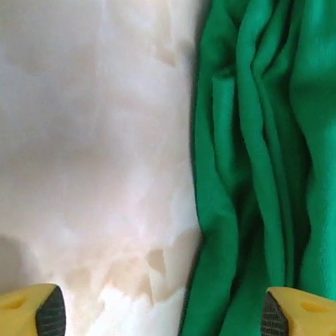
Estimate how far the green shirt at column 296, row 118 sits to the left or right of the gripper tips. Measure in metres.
0.045 metres to the right
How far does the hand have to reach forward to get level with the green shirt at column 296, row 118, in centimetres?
5.7 centimetres
